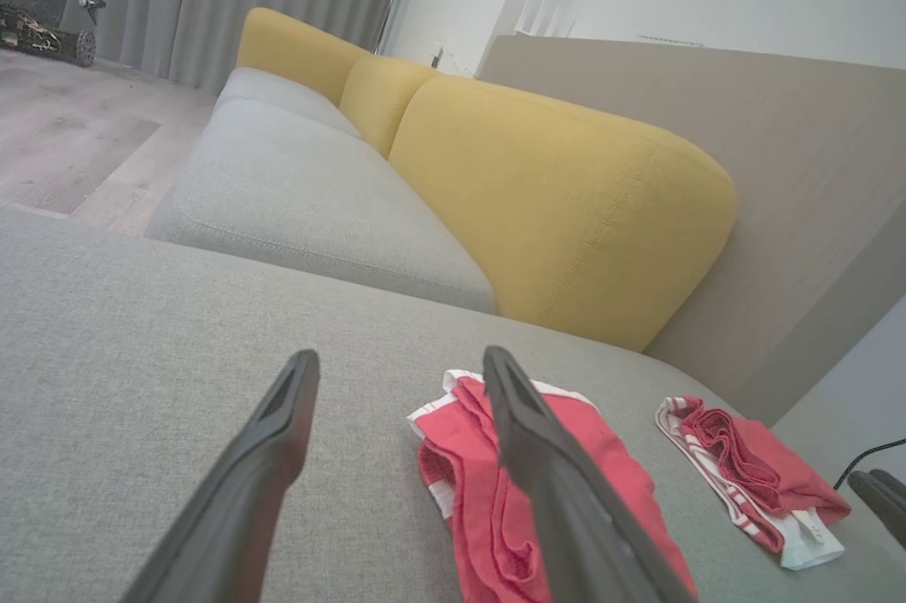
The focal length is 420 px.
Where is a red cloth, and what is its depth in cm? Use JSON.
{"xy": [760, 463], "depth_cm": 36.2}
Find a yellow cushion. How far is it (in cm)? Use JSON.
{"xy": [581, 201], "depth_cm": 67.2}
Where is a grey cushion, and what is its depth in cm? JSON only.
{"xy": [69, 348], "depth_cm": 23.6}
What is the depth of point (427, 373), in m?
0.341
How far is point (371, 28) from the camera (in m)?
3.191
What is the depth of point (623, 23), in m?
1.392
